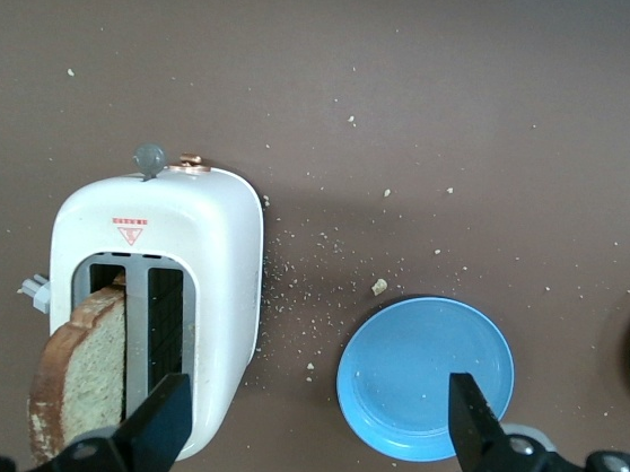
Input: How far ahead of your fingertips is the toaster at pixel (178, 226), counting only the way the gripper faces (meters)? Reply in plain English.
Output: The axial distance from the jaws to the toaster at pixel (178, 226) is 0.147 m.
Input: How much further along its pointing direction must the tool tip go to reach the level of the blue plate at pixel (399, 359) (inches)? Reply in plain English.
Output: The remaining forward travel before the fingers are even with the blue plate at pixel (399, 359) is 12.8 in.
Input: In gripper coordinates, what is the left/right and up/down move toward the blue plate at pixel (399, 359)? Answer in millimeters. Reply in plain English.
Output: Aligning the claw with the blue plate at pixel (399, 359) in the gripper's own frame takes 66 mm right and 129 mm down.
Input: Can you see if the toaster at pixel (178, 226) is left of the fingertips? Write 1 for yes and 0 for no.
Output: 1
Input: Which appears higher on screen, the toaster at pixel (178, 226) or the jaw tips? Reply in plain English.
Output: In the photo, the toaster at pixel (178, 226) appears higher than the jaw tips.
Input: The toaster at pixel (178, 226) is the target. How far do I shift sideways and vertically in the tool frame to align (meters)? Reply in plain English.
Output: To center the toaster at pixel (178, 226) on the tool axis, the gripper moves 0.110 m left and 0.043 m up.
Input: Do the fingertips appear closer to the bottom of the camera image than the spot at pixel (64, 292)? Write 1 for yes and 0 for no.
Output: 1.
